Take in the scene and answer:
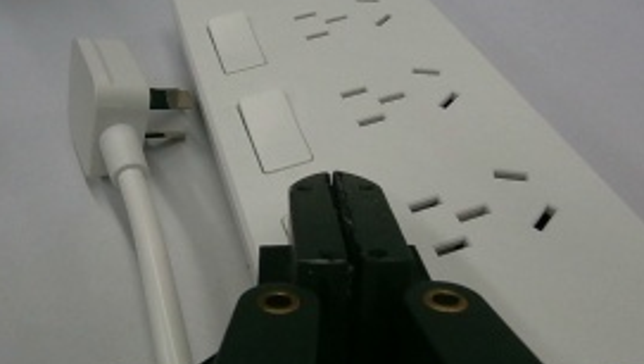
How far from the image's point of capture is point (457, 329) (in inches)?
2.52

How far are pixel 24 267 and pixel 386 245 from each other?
4.55 inches

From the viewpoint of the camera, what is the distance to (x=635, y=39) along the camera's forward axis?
201mm

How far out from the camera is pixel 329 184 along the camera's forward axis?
107 mm

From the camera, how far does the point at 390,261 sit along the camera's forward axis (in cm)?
7.4

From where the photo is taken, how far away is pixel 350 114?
0.14m

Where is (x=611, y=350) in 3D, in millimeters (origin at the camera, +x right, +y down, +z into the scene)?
(54, 31, 99)

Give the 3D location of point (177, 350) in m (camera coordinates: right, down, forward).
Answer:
(-0.030, 0.035, 0.105)

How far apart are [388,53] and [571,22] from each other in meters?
0.10

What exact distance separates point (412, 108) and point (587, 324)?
6.9 cm

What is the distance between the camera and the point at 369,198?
0.300 feet

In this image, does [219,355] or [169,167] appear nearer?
[219,355]

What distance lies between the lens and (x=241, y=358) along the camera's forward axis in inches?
2.33

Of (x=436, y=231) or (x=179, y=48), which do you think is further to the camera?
(x=179, y=48)

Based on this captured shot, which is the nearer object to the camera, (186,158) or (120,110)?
(120,110)

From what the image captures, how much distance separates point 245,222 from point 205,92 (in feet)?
0.17

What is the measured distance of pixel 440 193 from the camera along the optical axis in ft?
0.41
